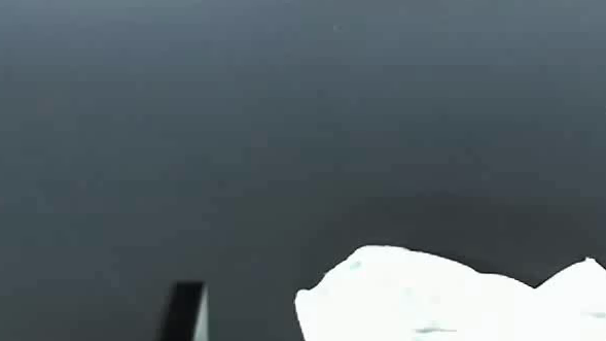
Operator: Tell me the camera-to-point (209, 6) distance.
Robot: approx. 50.6 centimetres
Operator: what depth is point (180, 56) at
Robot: approx. 51.9 centimetres
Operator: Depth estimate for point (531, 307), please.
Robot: approx. 49.2 centimetres
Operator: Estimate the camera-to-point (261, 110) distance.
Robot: approx. 51.5 centimetres
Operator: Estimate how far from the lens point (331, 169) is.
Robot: approx. 51.4 centimetres
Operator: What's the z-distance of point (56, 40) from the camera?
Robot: approx. 53.9 centimetres
